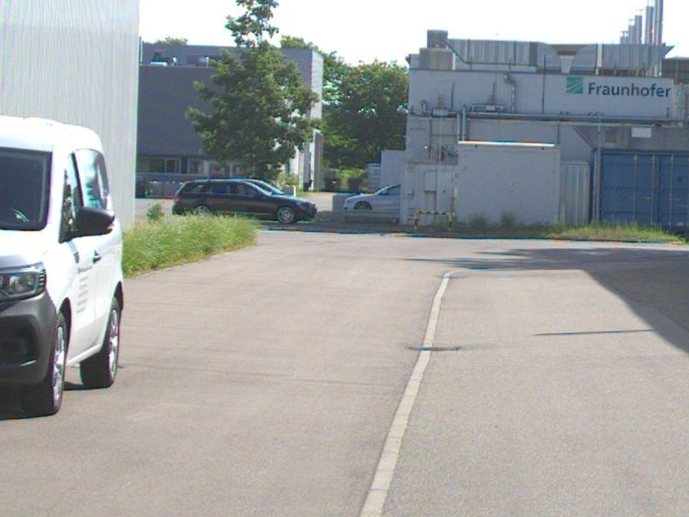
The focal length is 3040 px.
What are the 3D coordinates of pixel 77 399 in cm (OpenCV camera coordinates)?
(-159, 83, 1829)

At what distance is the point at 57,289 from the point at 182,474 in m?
2.90

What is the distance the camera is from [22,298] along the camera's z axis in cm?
1772

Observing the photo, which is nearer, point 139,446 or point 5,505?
point 5,505

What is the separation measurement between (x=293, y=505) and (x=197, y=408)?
5181 millimetres

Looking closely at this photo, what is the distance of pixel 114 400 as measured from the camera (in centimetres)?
2005

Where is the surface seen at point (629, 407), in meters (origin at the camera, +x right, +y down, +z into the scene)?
(1.92, 1.00, 20.50)

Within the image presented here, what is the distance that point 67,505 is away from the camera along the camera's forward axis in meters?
14.0

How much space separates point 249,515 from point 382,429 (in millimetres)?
4915

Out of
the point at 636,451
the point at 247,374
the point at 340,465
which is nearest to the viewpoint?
the point at 340,465

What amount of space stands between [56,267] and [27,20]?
93.3 ft

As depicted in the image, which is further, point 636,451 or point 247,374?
point 247,374

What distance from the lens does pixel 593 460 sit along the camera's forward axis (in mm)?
16673

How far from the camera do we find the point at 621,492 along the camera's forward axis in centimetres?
1509

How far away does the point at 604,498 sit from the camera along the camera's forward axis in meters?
14.9

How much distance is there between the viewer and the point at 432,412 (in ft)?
67.2

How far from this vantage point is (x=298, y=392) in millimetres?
21815

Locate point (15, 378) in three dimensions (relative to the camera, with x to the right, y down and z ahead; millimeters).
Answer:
(-1885, 685, 17600)

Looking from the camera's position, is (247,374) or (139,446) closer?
(139,446)

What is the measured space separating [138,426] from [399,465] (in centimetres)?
199

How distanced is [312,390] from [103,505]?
8006mm

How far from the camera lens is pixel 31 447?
16.5 metres

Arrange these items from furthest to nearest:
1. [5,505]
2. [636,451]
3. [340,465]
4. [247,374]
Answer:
[247,374] > [636,451] > [340,465] > [5,505]
